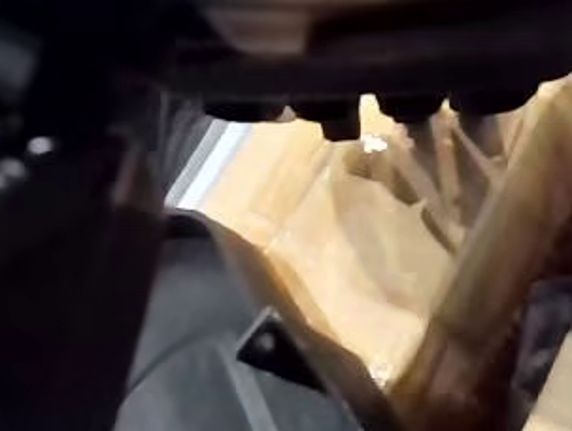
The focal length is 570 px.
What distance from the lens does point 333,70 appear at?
6.5 cm

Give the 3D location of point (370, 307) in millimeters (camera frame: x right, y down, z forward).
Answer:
(25, 27, 165)

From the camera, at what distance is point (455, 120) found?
169mm

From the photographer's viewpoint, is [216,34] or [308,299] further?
[308,299]

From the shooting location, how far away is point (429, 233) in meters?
0.16

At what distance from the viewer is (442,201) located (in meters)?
0.16

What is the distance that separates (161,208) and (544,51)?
0.152ft

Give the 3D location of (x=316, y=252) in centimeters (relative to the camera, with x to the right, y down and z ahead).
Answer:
(1.0, 1.3, 19.0)

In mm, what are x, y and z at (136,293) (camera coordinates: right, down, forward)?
(-17, 9, 66)

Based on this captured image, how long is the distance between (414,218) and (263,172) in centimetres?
7.8

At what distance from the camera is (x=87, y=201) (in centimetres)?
5.7

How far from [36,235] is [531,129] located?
0.454ft

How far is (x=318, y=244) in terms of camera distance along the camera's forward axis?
0.19 metres

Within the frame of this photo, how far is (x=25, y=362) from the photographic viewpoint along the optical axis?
0.06m

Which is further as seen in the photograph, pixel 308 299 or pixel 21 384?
pixel 308 299

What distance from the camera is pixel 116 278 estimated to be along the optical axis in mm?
63

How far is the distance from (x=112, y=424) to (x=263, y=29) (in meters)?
0.05

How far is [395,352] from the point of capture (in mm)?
153

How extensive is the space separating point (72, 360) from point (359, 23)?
46mm
